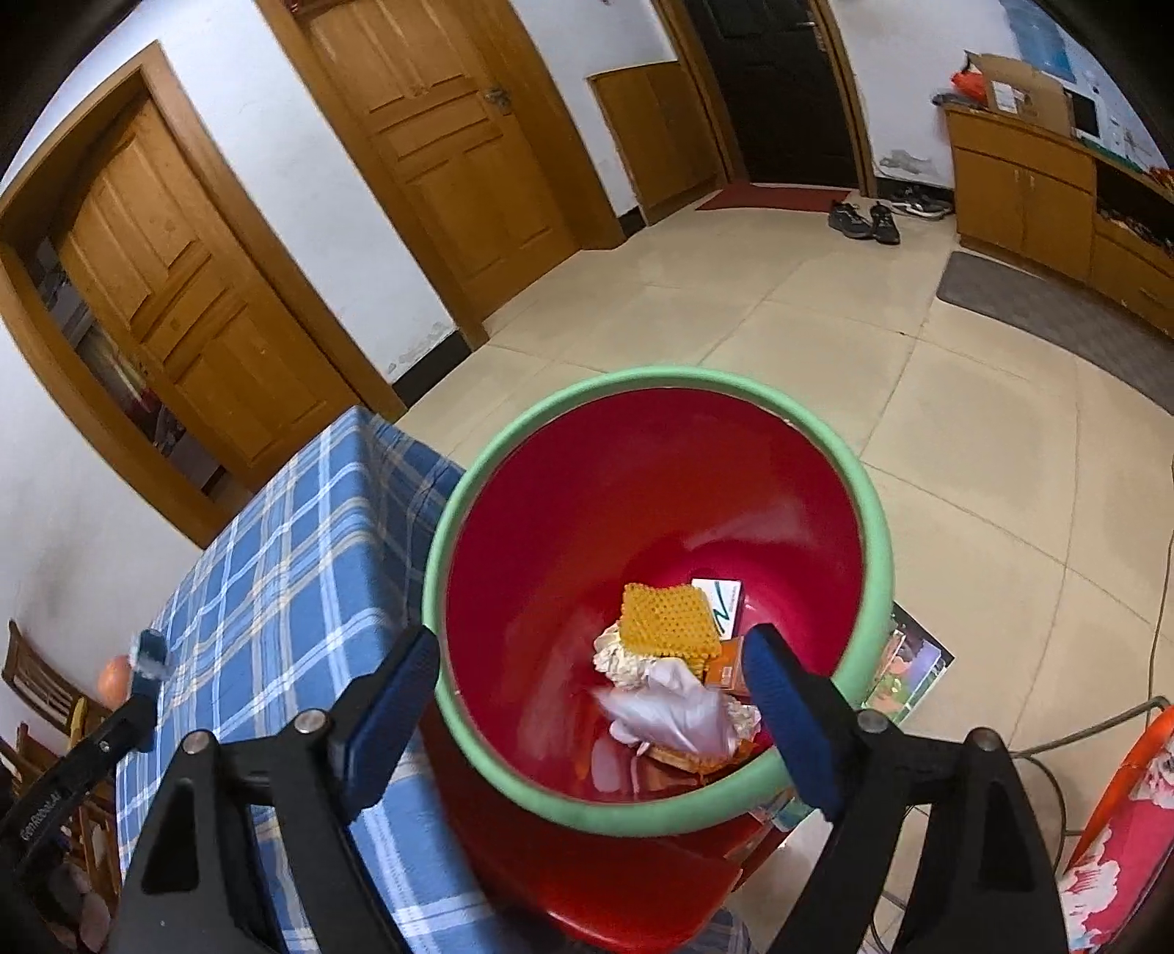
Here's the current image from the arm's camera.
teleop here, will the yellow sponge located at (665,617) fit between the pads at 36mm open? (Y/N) N
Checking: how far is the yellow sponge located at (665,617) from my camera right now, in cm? Estimated at 37.5cm.
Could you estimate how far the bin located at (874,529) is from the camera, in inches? Somewhere near 5.9in.
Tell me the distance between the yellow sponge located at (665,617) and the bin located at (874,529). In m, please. Roughly 0.245m.
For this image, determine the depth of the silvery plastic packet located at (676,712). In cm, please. Close to 30.3cm.
